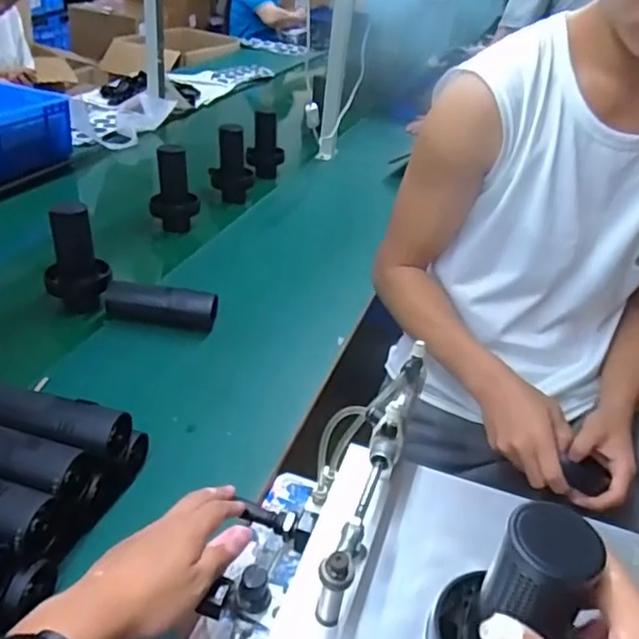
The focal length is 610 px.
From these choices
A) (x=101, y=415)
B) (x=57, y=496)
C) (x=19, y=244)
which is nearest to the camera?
(x=57, y=496)

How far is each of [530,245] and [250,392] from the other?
0.411 m

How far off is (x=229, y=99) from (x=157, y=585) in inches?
81.78

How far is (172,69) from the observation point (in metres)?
2.619

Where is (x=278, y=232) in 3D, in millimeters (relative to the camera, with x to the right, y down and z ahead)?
(-85, -181, 1273)

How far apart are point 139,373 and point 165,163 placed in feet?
1.737

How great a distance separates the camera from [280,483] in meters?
0.733

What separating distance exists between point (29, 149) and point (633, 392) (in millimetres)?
1334

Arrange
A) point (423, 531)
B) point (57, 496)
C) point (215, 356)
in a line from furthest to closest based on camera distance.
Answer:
1. point (215, 356)
2. point (57, 496)
3. point (423, 531)

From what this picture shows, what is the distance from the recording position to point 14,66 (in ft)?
6.082

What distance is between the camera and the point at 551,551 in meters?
0.347

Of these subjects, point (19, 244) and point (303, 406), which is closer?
point (303, 406)

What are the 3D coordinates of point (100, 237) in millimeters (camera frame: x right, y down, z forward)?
(-602, -225, 1688)

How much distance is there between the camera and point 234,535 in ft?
1.593

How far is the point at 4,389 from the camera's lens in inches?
24.98

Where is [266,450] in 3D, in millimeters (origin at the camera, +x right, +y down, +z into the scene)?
(-65, 161, 757)

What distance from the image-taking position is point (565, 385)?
0.801 meters

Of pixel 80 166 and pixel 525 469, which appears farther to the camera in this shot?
pixel 80 166

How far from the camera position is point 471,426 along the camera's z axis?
2.634 feet

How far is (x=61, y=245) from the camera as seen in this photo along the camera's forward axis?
90.8 centimetres

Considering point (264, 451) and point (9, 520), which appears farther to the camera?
point (264, 451)

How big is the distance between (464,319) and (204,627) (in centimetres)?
46.5

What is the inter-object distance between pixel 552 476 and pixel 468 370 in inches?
5.76
